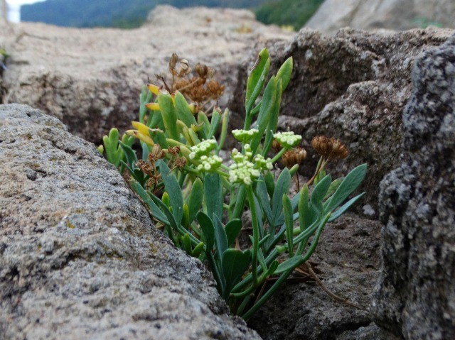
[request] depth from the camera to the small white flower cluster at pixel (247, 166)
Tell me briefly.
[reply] Estimated at 26 in.
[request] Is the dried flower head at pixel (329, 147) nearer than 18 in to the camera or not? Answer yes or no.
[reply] No.
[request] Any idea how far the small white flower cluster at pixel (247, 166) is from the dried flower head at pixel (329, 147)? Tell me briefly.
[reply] Close to 6 in.
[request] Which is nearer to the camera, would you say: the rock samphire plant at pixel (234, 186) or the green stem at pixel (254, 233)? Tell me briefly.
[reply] Closer: the green stem
